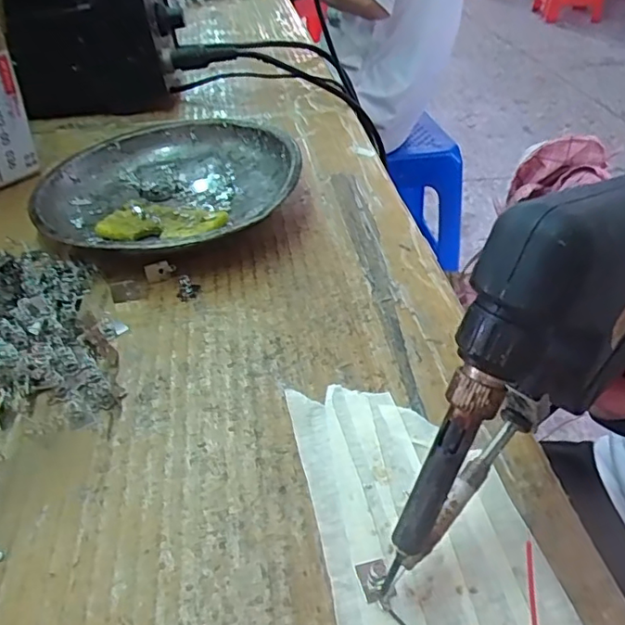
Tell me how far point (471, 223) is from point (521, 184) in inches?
35.89

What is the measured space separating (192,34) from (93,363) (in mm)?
496

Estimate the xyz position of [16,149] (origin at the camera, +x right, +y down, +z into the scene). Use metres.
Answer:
(-0.178, -0.098, 0.349)

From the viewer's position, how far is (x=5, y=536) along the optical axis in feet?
0.590

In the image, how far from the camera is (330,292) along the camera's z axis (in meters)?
0.273

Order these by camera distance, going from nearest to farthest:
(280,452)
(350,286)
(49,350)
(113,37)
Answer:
(280,452) → (49,350) → (350,286) → (113,37)

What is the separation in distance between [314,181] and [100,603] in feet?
0.861

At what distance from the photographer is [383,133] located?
1.037 metres

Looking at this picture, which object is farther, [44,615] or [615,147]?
[615,147]

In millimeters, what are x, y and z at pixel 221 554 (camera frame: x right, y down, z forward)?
(-27, 73, 174)

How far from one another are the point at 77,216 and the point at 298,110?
0.650 ft

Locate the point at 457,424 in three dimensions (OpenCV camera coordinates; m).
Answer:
(0.035, 0.027, 0.140)

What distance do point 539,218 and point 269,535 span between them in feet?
0.400

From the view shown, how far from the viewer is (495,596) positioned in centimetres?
16.4

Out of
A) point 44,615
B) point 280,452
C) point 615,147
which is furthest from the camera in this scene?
point 615,147

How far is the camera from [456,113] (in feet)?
8.351

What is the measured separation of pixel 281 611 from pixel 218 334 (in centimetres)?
12.1

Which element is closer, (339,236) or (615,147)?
(339,236)

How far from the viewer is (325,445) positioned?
20.5 cm

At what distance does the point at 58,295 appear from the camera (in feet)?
0.878

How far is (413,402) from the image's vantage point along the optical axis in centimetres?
22.0

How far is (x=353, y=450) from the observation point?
203 mm

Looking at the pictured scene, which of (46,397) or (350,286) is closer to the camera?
(46,397)
